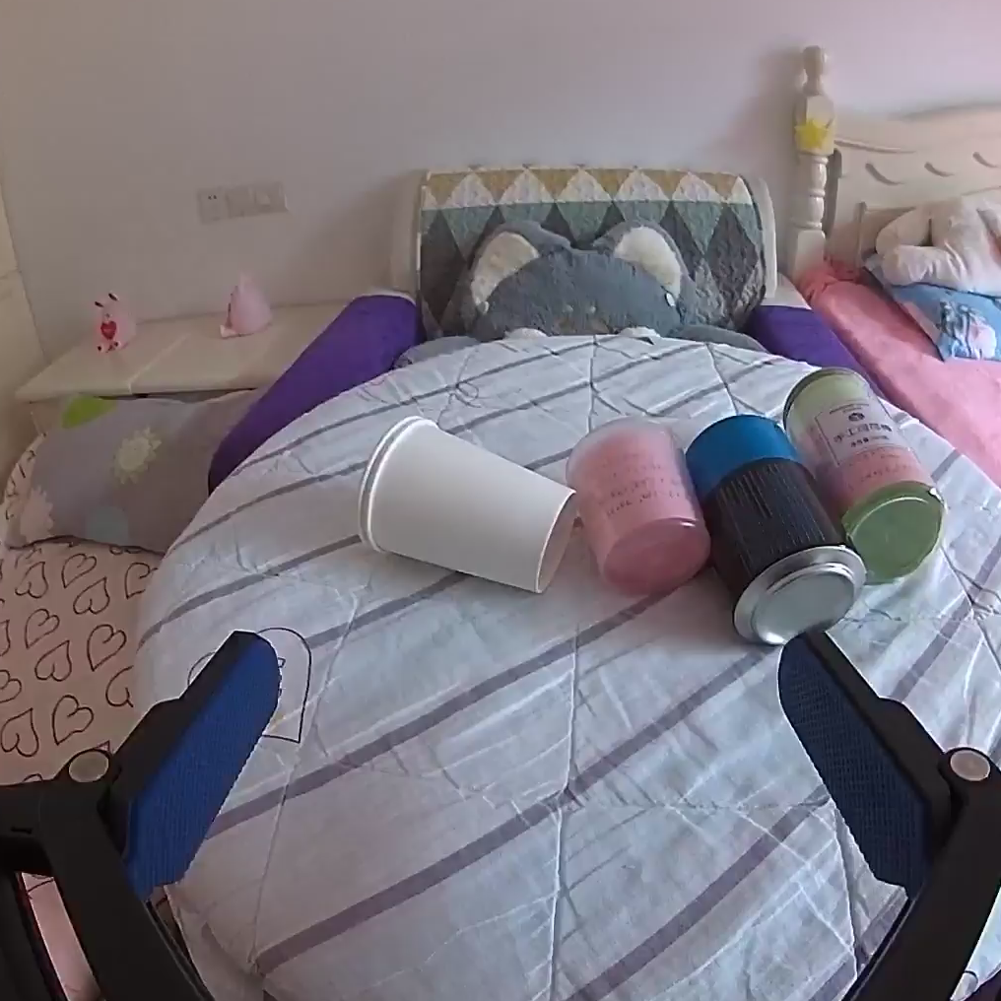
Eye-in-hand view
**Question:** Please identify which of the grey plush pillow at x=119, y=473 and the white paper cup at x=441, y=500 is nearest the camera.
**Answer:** In this photo, of the grey plush pillow at x=119, y=473 and the white paper cup at x=441, y=500, the one closer to the camera is the white paper cup.

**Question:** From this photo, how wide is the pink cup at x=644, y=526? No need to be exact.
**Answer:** The width across the pink cup at x=644, y=526 works out to 2 inches.

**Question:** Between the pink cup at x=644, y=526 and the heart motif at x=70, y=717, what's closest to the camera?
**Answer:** Depth-wise, of the pink cup at x=644, y=526 and the heart motif at x=70, y=717, the nearer is the pink cup.

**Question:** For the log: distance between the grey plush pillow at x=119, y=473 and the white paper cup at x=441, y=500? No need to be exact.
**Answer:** The distance from the grey plush pillow at x=119, y=473 to the white paper cup at x=441, y=500 is 39 inches.

